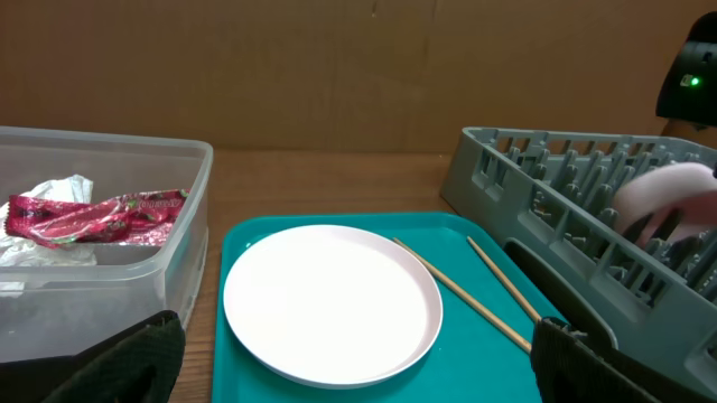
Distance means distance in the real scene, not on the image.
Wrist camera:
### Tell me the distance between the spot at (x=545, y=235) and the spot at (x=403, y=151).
Roughly 34.4 centimeters

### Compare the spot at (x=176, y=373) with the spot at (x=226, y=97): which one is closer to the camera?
The spot at (x=176, y=373)

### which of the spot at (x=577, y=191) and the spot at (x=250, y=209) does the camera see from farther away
The spot at (x=577, y=191)

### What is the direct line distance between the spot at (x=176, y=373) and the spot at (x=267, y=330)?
Roughly 20.3 centimeters

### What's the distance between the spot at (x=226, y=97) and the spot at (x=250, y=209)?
Roughly 21.1 centimeters

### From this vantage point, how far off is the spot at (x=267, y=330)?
Roughly 28.6 centimeters

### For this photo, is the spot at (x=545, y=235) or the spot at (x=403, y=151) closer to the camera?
The spot at (x=545, y=235)

